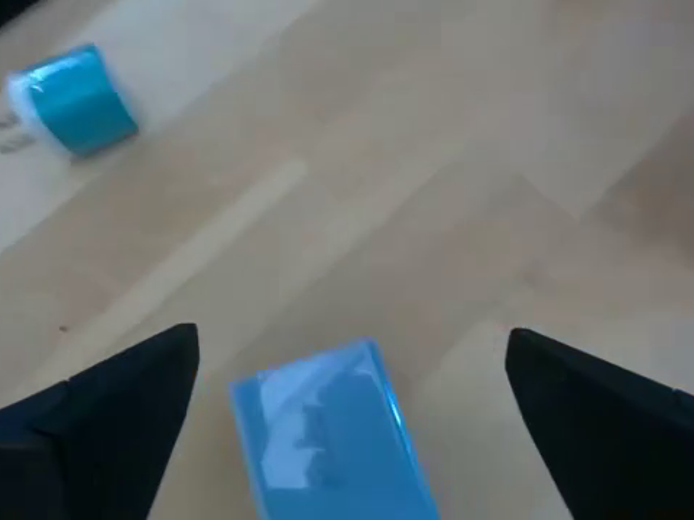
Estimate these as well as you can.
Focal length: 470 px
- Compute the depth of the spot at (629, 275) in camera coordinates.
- 16.6 cm
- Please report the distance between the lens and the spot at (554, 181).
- 17.8 cm
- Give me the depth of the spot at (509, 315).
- 16.2 cm
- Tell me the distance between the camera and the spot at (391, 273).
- 16.7 cm
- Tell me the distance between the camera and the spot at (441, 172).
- 17.9 cm
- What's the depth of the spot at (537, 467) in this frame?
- 14.7 cm
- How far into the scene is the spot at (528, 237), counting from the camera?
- 17.1 cm
